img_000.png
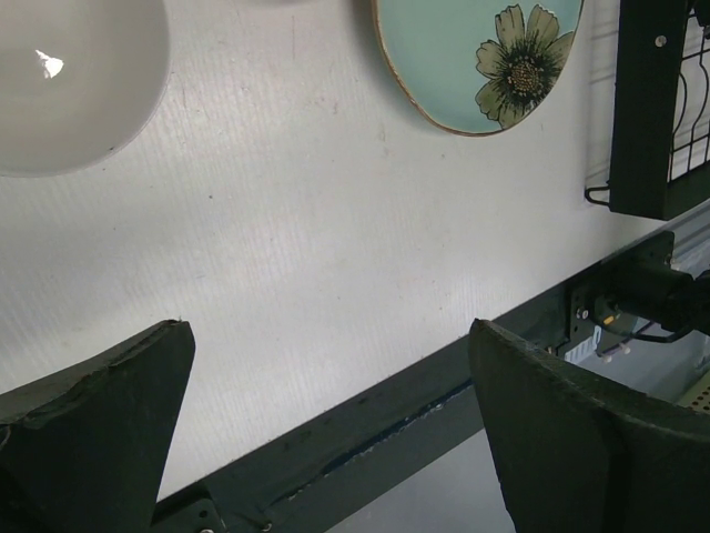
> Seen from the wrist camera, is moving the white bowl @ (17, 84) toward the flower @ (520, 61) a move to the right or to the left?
right
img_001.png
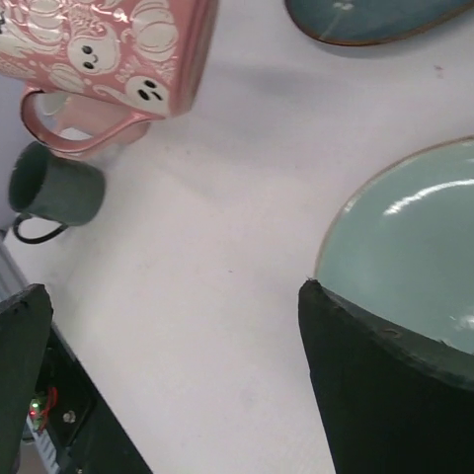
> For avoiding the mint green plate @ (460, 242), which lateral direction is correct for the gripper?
left
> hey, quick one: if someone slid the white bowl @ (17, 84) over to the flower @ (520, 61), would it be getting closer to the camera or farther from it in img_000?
farther
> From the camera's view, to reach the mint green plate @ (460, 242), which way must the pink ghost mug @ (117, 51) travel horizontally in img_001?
right
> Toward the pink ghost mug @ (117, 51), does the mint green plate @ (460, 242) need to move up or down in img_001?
up
